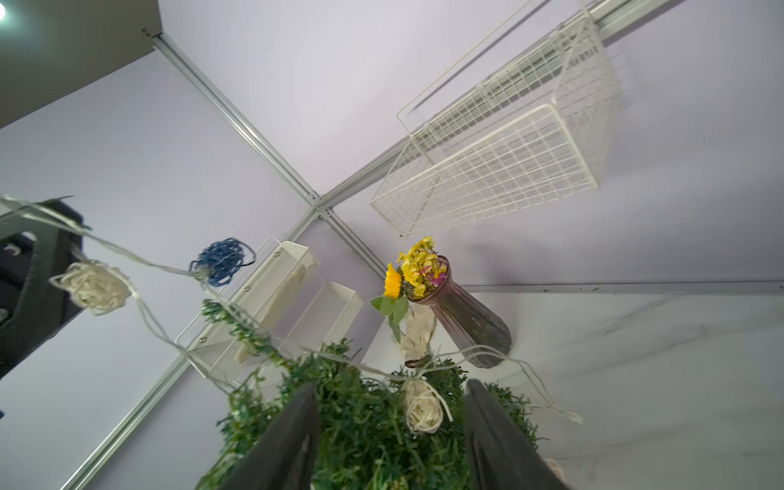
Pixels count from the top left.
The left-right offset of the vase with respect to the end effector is 6.0 inches right.
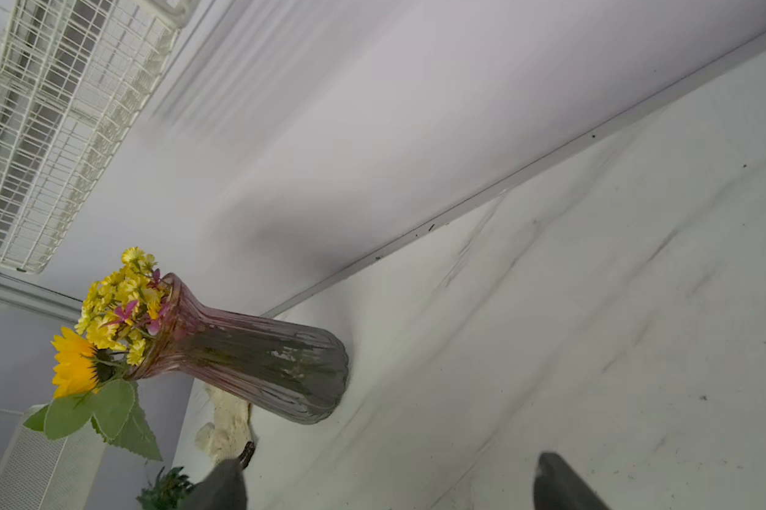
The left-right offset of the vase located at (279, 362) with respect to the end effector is 4.5 inches left.
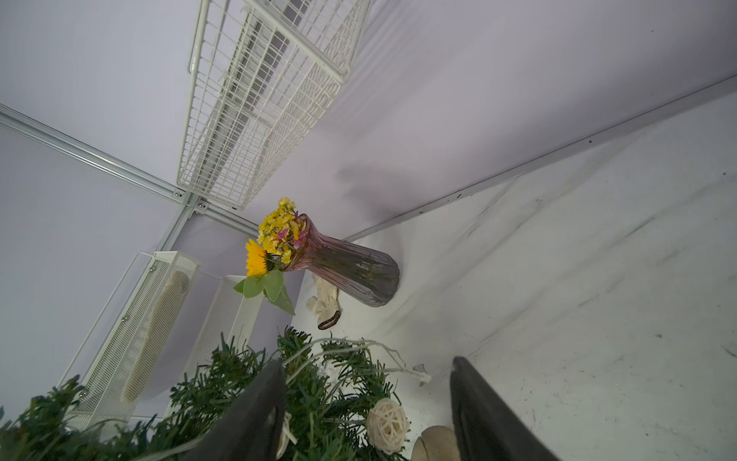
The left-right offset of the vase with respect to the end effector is 0.6 inches left.
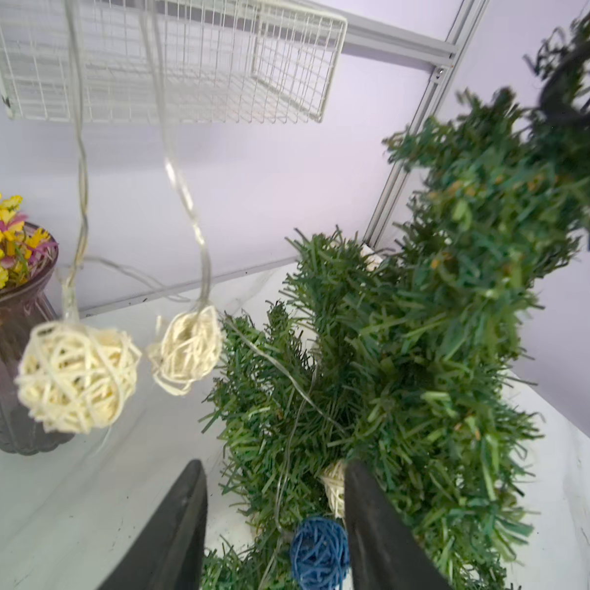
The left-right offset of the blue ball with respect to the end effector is 0.8 inches right.
